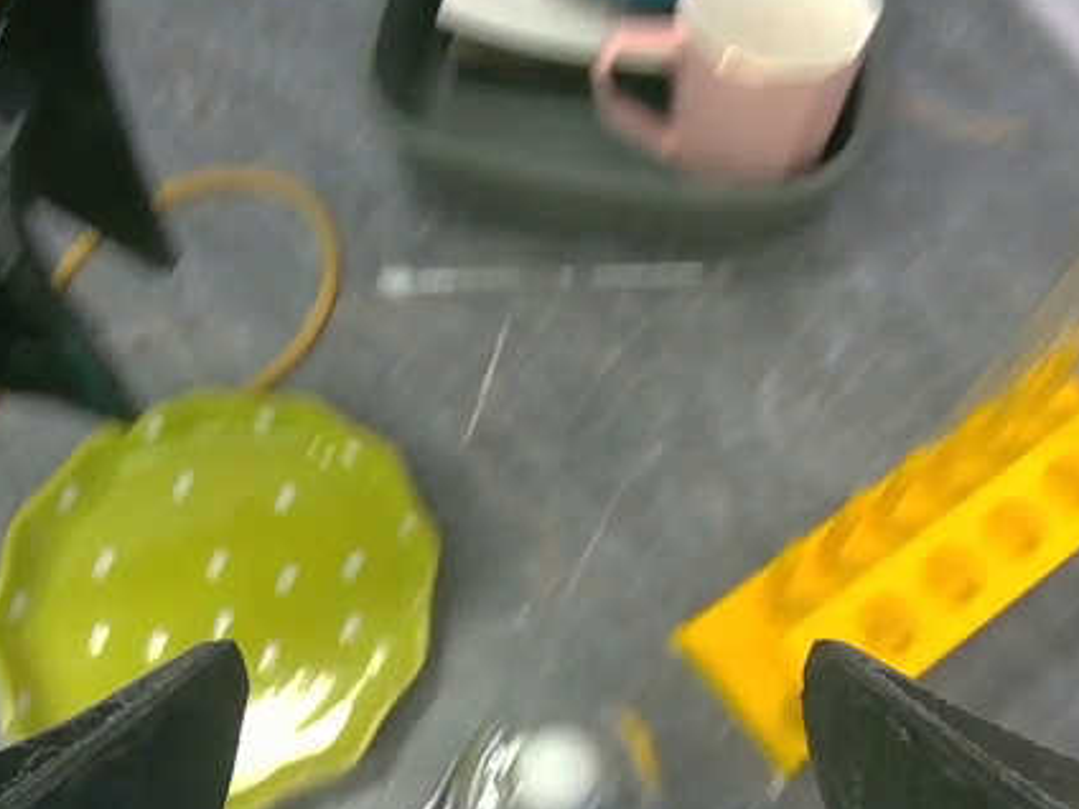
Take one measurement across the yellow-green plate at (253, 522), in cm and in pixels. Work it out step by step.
Physical size ≈ 19.4 cm
Opposite edges: (19, 516), (420, 664)
Size in the image = √((420 - 19)² + (664 - 516)²) = 427 px
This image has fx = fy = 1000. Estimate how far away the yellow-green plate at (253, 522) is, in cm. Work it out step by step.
Distance = focal length · physical size / size in the image = 1000 · 19.4 / 427 = 45.4 cm
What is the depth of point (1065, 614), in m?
0.444
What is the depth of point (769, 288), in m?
0.508
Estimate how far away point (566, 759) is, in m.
0.320
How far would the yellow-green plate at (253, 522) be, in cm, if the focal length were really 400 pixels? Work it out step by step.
Distance = focal length · physical size / size in the image = 400 · 19.4 / 427 = 18.2 cm
